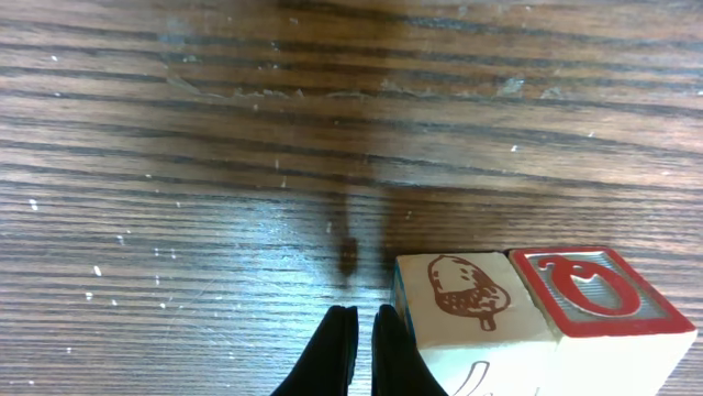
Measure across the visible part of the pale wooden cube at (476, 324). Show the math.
Physical size: about 3.0 cm
Endpoints: (406, 324), (546, 324)
Size in the image = 546 - 406 = 140 px
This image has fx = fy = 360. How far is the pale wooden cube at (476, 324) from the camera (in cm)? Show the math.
Depth = focal length * physical size / size in the image = 360 * 3.0 / 140 = 7.7 cm
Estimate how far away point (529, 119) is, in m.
0.08
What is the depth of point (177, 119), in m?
0.08
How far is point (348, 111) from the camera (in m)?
0.08
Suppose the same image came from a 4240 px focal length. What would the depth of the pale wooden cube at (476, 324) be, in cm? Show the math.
Depth = focal length * physical size / size in the image = 4240 * 3.0 / 140 = 90.9 cm
